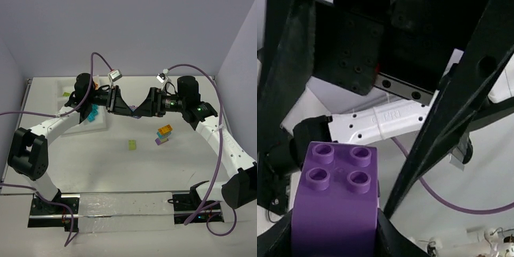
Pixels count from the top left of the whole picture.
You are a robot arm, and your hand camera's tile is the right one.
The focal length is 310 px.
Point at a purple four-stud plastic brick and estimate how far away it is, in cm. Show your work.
Pixel: (333, 209)
Edge pixels: (294, 200), (377, 205)
Span in pixels = sqrt((377 - 294)**2 + (205 - 200)**2) = 83 px
Real span ~ 3.0 cm
Depth = focal length * real span / span in pixels = 310 * 3.0 / 83 = 11.2 cm
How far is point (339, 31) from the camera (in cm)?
16.7
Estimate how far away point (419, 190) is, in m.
1.671
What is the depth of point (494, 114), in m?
0.451
